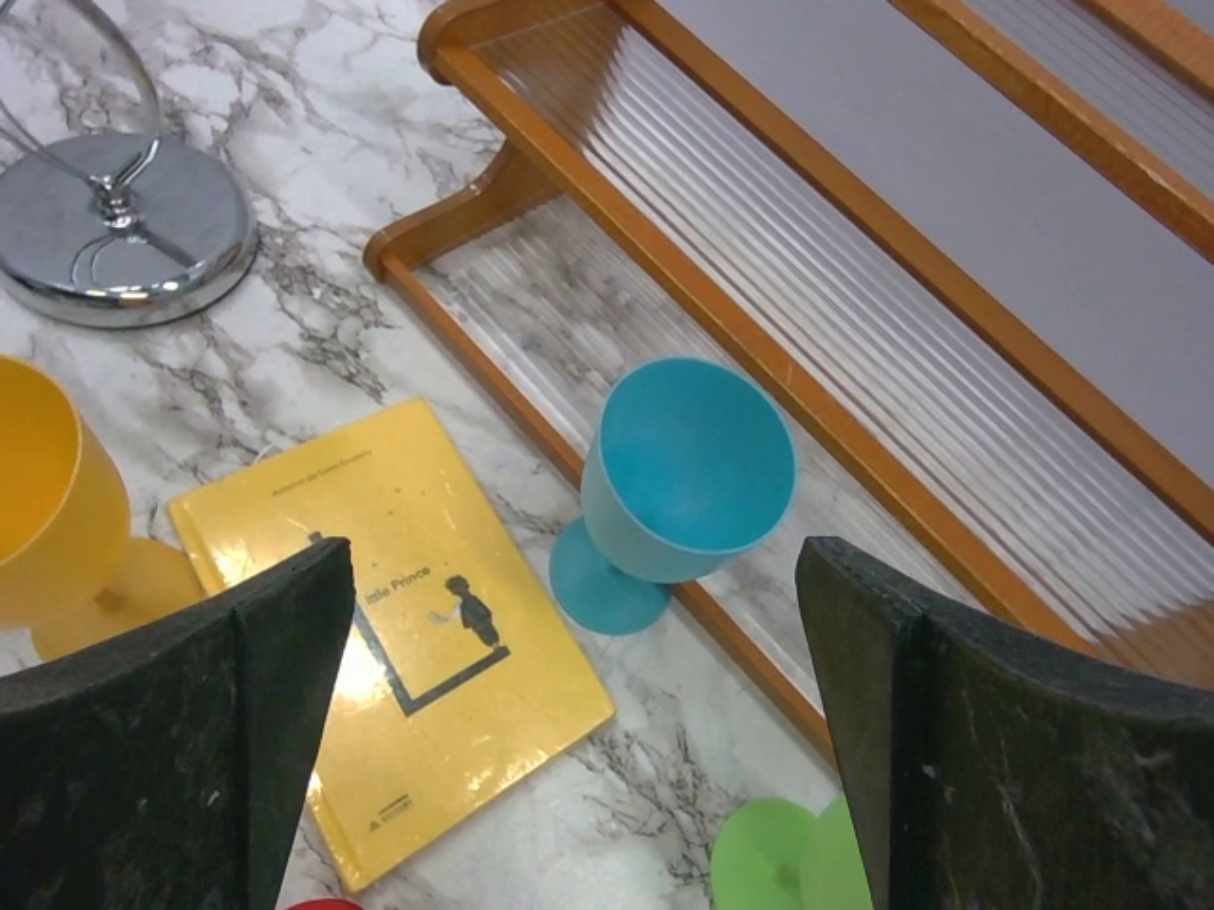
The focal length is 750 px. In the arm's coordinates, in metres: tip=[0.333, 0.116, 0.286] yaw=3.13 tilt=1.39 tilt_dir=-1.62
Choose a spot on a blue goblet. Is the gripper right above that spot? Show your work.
Blue goblet: at (689, 478)
Going straight down, the gripper lands at: (472, 742)
Gap right in the image ≈ 0.086 m
Gap up in the image ≈ 0.107 m
Image right, in the arm's axes = (cos(yaw), sin(yaw)) = (cos(3.13), sin(3.13)) = (-1.000, 0.012)
Image up, in the arm's axes = (-sin(yaw), cos(yaw)) = (-0.012, -1.000)
Move = gap right * image right + gap up * image up = 0.086 * (-1.000, 0.012) + 0.107 * (-0.012, -1.000) = (-0.087, -0.106) m
New position = tip + move = (0.333, 0.116) + (-0.087, -0.106) = (0.246, 0.010) m
Distance to move = sqrt((-0.087)^2 + (-0.106)^2) = 0.137 m
Lined up (within 0.02 m)? 0.137 >= 0.02, so no
